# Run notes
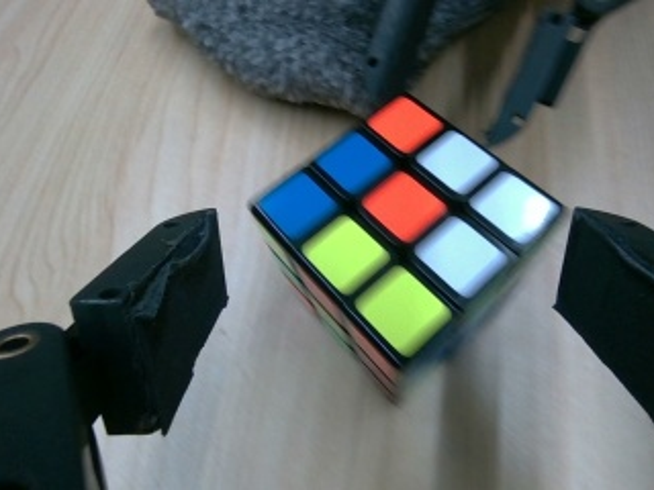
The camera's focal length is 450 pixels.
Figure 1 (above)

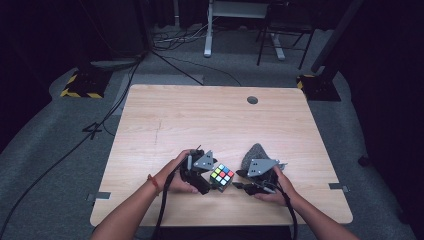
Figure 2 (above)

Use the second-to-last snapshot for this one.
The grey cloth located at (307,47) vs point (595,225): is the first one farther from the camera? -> Yep
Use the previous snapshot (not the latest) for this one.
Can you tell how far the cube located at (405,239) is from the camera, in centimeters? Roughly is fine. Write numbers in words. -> Ten centimetres
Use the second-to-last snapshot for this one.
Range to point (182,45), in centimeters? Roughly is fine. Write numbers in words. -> Twenty-four centimetres
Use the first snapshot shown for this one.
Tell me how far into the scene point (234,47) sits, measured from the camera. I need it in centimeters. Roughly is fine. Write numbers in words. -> Nineteen centimetres
